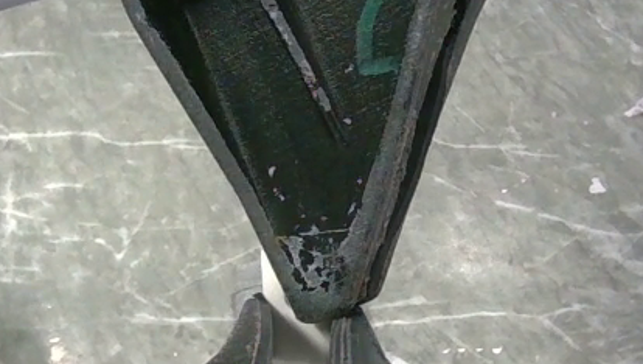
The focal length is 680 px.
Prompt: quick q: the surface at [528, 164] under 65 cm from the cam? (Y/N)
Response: Y

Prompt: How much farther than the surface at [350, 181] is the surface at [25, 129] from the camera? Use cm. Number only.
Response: 38.2

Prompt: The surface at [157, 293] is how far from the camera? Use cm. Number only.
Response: 43.0

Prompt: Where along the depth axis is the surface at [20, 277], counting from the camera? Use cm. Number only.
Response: 44.4

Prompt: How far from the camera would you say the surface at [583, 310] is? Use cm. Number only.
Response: 40.2

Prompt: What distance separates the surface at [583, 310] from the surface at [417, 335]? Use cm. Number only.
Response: 10.3

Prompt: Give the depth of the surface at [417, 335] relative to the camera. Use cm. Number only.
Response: 40.2

